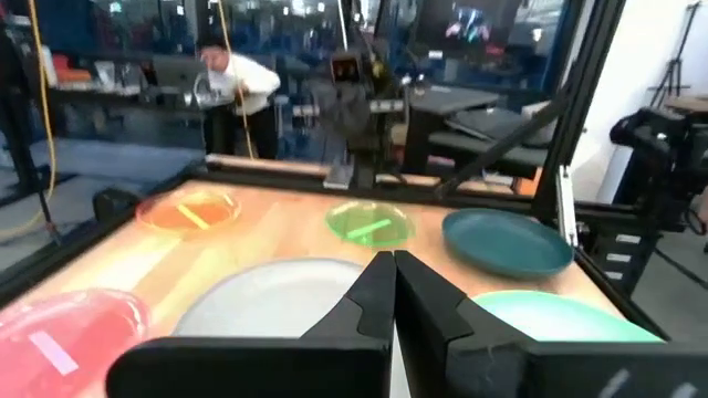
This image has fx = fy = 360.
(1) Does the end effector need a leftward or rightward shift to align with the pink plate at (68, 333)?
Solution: Pretty sure it's left.
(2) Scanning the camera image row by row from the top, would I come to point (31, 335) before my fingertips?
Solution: No.
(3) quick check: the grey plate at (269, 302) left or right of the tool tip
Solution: Hmm, left.
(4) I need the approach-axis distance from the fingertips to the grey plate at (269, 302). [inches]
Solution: That'd be 9.6 inches.
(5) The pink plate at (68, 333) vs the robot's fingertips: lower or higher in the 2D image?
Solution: In the 2D image, the pink plate at (68, 333) appears lower than the robot's fingertips.
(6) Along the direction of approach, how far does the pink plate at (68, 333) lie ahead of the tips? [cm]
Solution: Still 18.3 centimeters.
